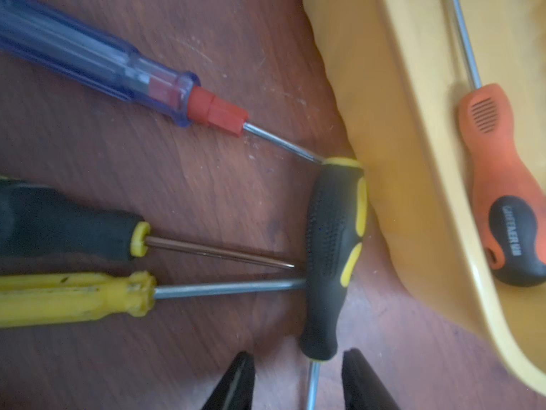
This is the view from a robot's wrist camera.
With respect to the fingers, the blue screwdriver @ (73, 48) is located on the left.
The side of the gripper that the black-and-yellow screwdriver @ (330, 252) is on is the right.
Counting only the direction the gripper points, the black-and-yellow screwdriver @ (330, 252) is ahead of the jaw tips by 0.8 inches.
From the wrist cam's viewpoint, getting the tool on the black-and-yellow screwdriver @ (330, 252) means going up.
In tool coordinates, the vertical delta from the gripper's pointing axis to the blue screwdriver @ (73, 48) is 4.0 inches up.
In the gripper's forward direction, the gap from the tips to the blue screwdriver @ (73, 48) measures 1.8 inches.
